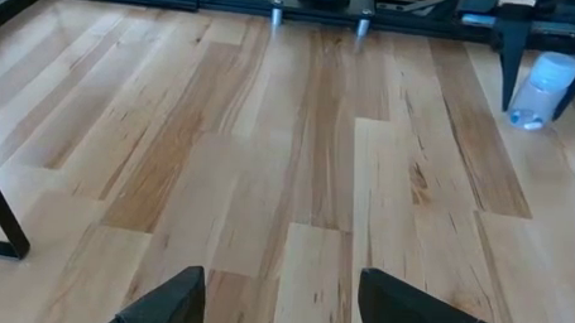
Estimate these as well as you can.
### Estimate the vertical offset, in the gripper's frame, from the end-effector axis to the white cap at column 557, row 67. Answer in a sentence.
You'd move 5.7 centimetres up.

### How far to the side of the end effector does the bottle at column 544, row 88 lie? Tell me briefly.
Should be 24.3 centimetres to the right.

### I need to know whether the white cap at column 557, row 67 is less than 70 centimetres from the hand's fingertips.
Yep.

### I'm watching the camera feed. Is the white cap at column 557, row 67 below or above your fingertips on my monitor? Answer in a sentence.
In the camera image, the white cap at column 557, row 67 is above the fingertips.

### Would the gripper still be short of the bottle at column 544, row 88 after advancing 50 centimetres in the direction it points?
Nope.

